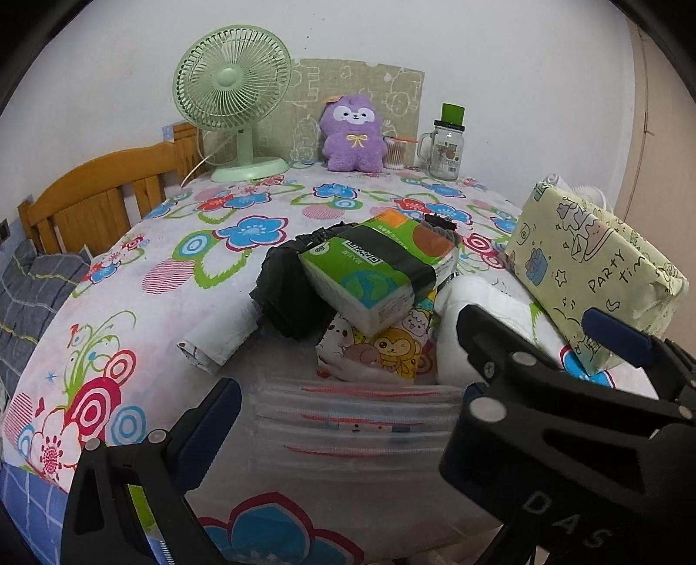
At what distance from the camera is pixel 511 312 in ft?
0.515

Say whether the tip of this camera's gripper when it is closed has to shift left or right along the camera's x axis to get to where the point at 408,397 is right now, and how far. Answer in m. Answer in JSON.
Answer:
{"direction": "right", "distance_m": 0.028}

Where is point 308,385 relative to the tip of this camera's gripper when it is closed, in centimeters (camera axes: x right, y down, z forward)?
(-2.2, 0.8, 0.5)

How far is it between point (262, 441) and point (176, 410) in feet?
0.174

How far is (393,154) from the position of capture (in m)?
0.558

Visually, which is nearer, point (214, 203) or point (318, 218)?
point (318, 218)

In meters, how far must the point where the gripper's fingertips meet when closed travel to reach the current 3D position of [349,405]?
0.016

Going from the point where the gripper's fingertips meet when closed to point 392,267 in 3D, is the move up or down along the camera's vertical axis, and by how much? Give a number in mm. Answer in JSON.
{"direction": "up", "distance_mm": 52}

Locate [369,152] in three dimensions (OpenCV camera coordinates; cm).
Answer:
(4.0, -31.7, 49.7)

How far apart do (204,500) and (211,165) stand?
2.383ft

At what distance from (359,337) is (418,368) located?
0.149 ft

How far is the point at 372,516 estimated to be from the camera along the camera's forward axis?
0.085 metres

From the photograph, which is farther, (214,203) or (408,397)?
(214,203)

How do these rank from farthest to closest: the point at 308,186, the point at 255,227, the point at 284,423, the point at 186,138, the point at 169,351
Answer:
the point at 186,138
the point at 308,186
the point at 255,227
the point at 169,351
the point at 284,423

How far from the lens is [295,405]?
0.412 ft

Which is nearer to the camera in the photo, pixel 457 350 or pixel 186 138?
pixel 457 350

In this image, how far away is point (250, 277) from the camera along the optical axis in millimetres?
207

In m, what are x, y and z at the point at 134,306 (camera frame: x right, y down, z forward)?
(-0.183, 0.002, 0.172)

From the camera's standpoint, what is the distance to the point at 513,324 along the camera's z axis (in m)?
0.146

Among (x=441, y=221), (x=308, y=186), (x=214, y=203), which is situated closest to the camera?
(x=441, y=221)

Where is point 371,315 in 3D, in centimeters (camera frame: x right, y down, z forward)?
(0.9, 0.5, 11.7)

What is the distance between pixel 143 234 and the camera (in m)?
0.275

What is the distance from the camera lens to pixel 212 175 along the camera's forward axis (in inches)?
18.76

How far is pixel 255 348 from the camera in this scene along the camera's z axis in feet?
0.505

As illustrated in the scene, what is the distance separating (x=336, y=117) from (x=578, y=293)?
1.827 feet

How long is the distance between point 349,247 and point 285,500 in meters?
0.125

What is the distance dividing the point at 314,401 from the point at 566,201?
237 millimetres
